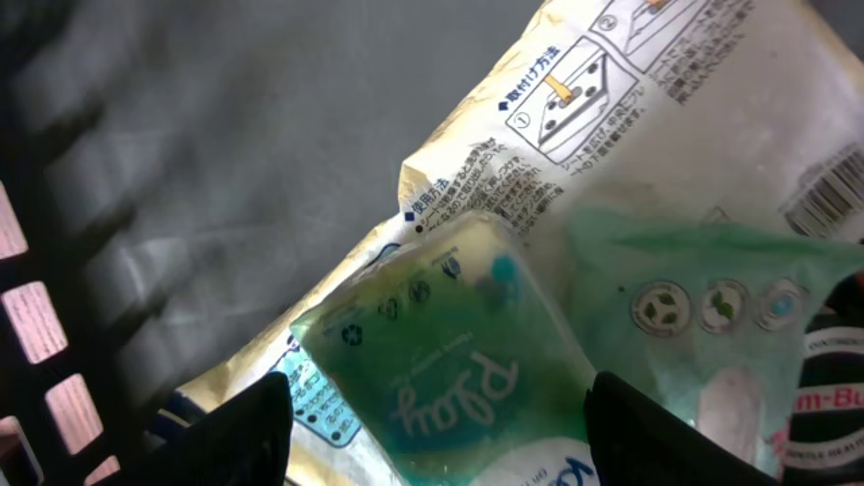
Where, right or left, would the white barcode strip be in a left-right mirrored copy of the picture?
left
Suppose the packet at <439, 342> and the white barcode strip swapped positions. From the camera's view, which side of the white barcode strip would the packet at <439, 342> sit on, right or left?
right
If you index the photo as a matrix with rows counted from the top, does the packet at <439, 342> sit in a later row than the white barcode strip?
yes
